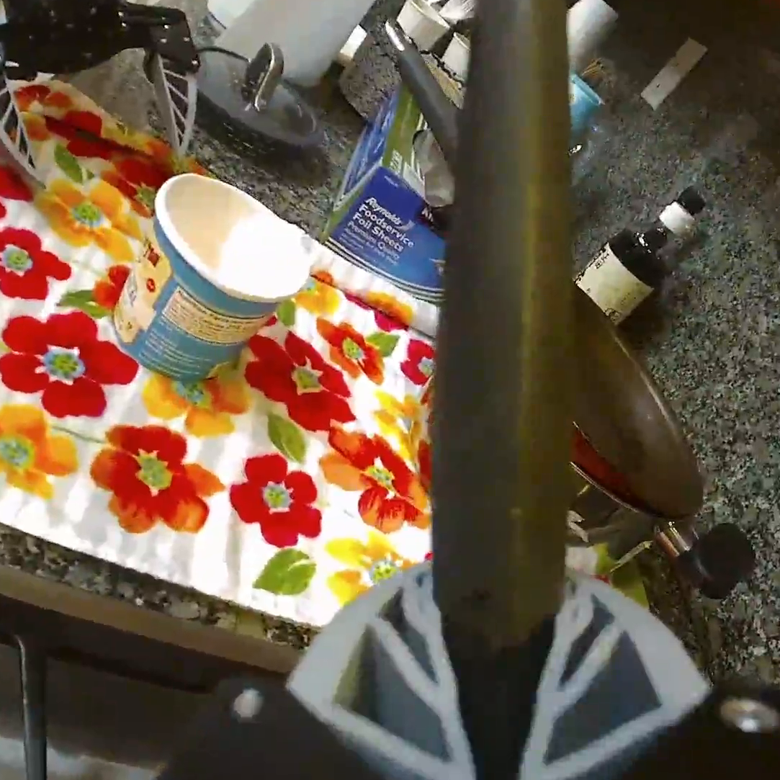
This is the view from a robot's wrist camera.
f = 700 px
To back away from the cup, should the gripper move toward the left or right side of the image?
right
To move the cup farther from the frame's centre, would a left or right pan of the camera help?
right
